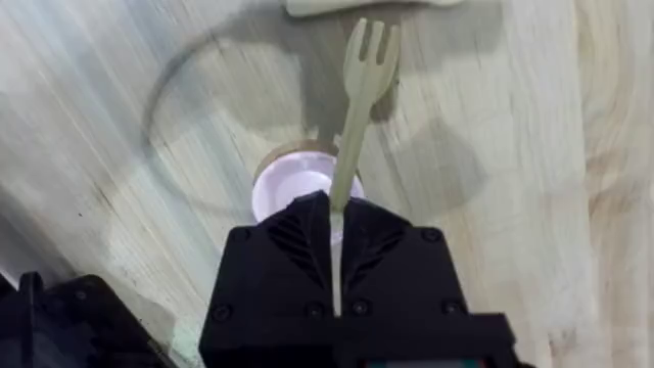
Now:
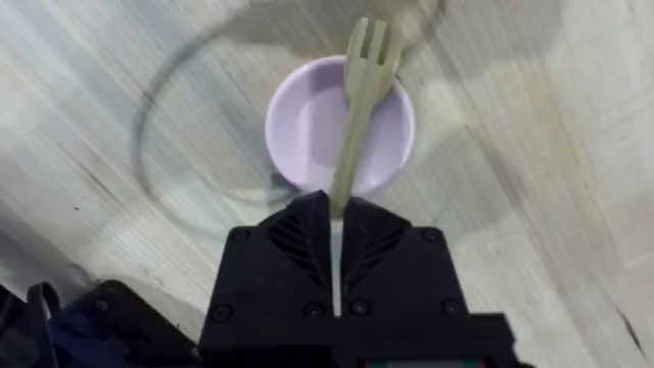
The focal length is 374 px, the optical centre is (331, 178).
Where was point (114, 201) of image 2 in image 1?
[115, 215]
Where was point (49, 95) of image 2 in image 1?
[85, 128]
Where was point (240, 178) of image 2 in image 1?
[223, 216]
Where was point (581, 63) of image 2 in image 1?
[482, 185]
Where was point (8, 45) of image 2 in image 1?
[63, 87]
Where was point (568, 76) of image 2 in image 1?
[473, 191]
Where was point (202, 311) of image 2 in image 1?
[167, 311]
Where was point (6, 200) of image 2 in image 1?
[20, 198]
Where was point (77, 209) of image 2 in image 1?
[80, 215]
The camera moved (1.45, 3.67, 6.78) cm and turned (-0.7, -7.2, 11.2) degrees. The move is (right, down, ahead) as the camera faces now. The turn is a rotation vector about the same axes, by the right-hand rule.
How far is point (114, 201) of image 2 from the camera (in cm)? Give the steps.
Match in image 1: (115, 215)
Lens distortion: small
With the camera's turn undone = (115, 215) rotated by (0.7, 7.2, -11.2) degrees = (184, 243)
Disparity in x = 184 - 114 = 70 px
Pixels from centre = 184 - 331 = -147 px
Depth = (focal length × move right - pixels from centre × move ahead) / disparity = (374 × 1.45 - (-147) × 6.78) / 70 = (542.3 - (-996.66)) / 70 = 1538.96 / 70 = 22.0 cm
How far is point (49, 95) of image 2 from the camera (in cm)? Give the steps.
Match in image 1: (85, 128)
Lens distortion: small
With the camera's turn undone = (85, 128) rotated by (0.7, 7.2, -11.2) degrees = (142, 168)
Disparity in x = 142 - 49 = 93 px
Pixels from centre = 142 - 331 = -189 px
Depth = (focal length × move right - pixels from centre × move ahead) / disparity = (374 × 1.45 - (-189) × 6.78) / 93 = (542.3 - (-1281.42)) / 93 = 1823.72 / 93 = 19.6 cm
